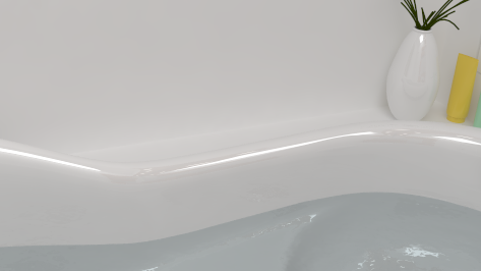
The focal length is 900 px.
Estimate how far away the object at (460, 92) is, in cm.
202.4
